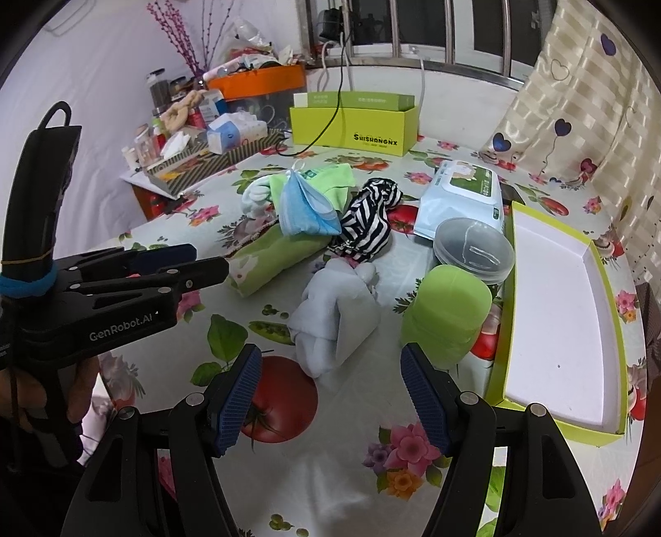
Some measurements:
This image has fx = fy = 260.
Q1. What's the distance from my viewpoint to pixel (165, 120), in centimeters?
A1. 64.6

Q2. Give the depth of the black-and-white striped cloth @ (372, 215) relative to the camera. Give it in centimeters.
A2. 22.2

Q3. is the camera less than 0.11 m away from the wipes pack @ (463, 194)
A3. No.

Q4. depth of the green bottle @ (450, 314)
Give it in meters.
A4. 0.133

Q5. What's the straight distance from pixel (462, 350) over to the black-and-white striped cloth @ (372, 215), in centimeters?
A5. 13.7

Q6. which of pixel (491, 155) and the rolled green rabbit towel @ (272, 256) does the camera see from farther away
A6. pixel (491, 155)

